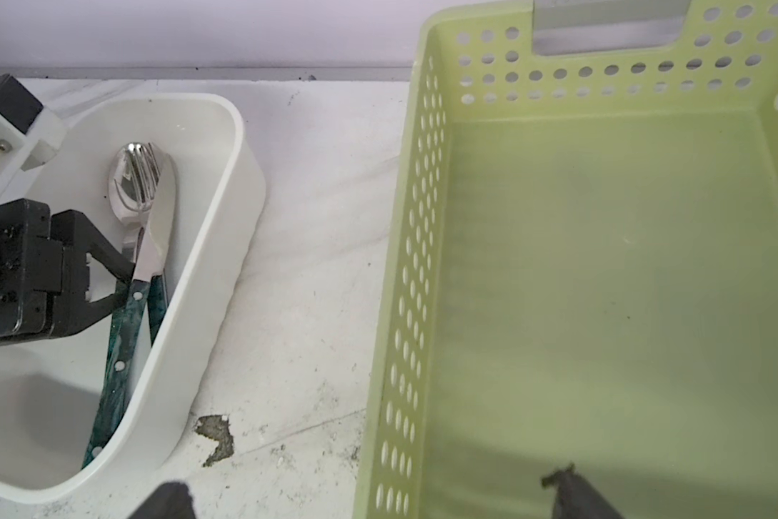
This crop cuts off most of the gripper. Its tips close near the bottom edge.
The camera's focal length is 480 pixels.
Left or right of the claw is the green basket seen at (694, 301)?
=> Right, as far as I can tell.
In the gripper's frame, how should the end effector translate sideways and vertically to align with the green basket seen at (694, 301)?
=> It's 17.8 centimetres to the right and 6.1 centimetres down in the gripper's frame.
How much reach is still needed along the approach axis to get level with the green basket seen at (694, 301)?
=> It's 14.8 centimetres.
